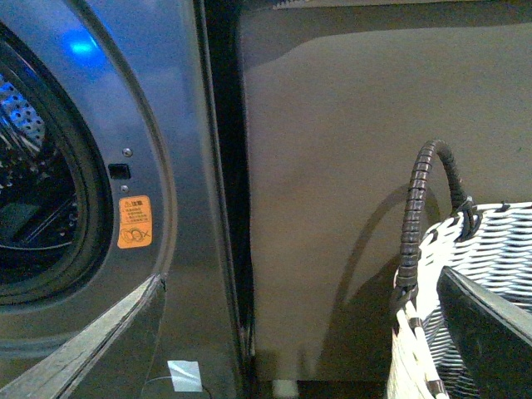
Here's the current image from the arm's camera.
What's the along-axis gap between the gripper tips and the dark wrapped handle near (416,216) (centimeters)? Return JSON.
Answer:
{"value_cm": 9.6}
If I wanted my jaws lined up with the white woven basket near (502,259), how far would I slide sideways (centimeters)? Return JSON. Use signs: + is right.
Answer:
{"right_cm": 23.7}
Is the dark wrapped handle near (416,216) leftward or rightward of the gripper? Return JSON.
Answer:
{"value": "right"}
